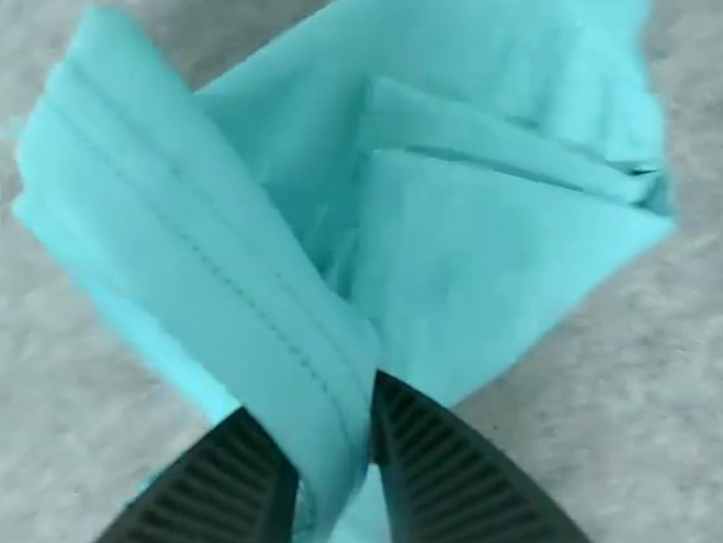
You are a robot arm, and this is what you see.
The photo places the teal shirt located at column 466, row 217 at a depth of 0.192 m.
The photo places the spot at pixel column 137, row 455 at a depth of 0.240 m.
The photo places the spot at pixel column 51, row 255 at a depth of 0.226 m.
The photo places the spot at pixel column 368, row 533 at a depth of 0.223 m.
